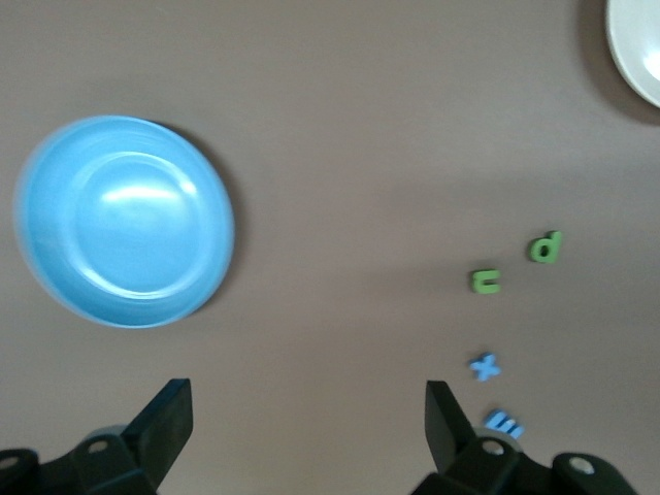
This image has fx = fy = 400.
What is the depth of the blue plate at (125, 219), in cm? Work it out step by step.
Real size ≈ 20.2 cm
Edge pixels: (22, 178), (228, 266)
Size in pixels = √((228 − 22)² + (266 − 178)²) = 224 px
Distance = focal length × real size / size in pixels = 400 × 20.2 / 224 = 36.1 cm
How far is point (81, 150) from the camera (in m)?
0.370
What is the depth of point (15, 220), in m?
0.394
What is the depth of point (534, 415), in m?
0.431
